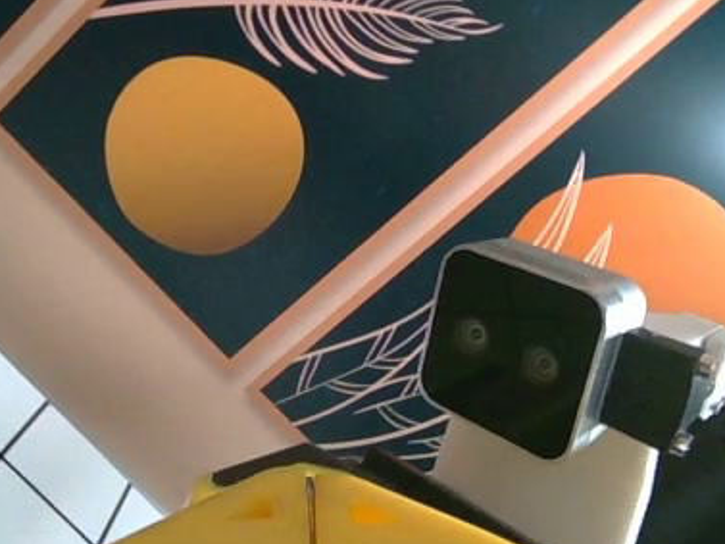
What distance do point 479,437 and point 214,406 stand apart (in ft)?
1.891

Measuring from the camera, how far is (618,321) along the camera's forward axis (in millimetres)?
164

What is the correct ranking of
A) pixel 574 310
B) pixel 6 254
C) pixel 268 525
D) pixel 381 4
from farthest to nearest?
pixel 6 254
pixel 381 4
pixel 574 310
pixel 268 525

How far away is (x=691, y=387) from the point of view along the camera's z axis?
0.159 metres

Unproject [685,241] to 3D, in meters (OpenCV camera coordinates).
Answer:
(0.284, -0.028, 0.695)

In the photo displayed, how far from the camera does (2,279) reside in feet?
2.263

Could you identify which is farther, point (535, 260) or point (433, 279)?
point (433, 279)

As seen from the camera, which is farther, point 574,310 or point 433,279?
point 433,279

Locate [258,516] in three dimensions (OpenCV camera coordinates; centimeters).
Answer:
(-1.1, 2.5, 8.0)

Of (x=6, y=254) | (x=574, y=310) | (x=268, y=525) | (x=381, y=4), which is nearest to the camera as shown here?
(x=268, y=525)

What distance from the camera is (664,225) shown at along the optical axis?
69.1 centimetres

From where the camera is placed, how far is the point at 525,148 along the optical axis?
2.198 feet

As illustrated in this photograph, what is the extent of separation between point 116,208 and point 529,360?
0.573 metres

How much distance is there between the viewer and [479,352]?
178mm

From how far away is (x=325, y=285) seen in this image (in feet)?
2.299

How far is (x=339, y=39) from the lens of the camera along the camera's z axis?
2.101ft

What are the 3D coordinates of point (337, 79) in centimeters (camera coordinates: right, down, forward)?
(-2.2, -16.6, 65.0)

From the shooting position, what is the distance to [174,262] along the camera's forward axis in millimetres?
691

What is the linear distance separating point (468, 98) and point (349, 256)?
0.569ft

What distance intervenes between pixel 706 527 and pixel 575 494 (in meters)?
0.079

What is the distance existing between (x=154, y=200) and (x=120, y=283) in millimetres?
86

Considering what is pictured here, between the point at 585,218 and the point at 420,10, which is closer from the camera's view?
the point at 420,10

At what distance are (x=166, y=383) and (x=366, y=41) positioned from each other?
0.367m
